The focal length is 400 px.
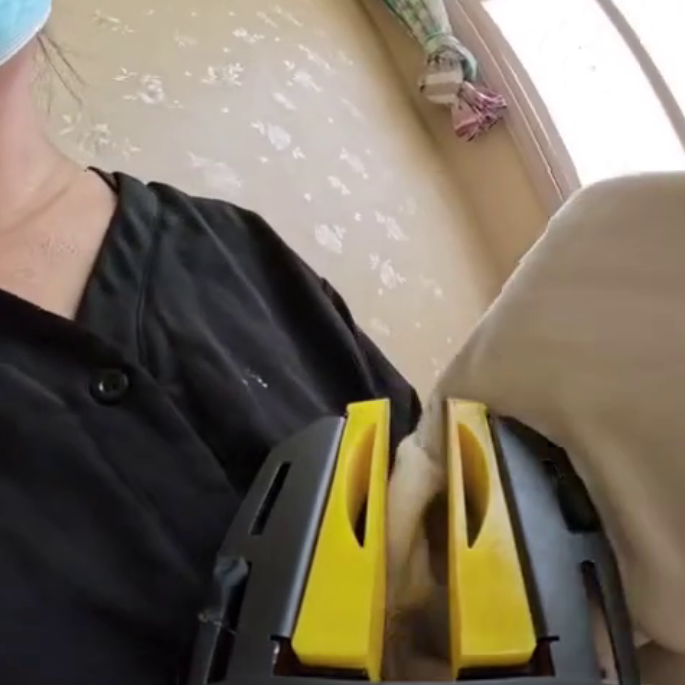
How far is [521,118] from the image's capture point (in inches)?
55.64

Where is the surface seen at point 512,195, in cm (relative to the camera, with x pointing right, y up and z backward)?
(66.4, 61.9, -150.6)

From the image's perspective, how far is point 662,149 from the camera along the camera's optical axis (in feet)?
4.103

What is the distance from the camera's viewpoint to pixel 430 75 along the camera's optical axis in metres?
1.468

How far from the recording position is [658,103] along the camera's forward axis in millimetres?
1221

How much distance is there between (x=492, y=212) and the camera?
1561 mm

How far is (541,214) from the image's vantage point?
1.472m

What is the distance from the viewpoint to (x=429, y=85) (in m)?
1.479

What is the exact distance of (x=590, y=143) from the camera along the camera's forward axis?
4.707ft

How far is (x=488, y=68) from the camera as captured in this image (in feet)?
4.701
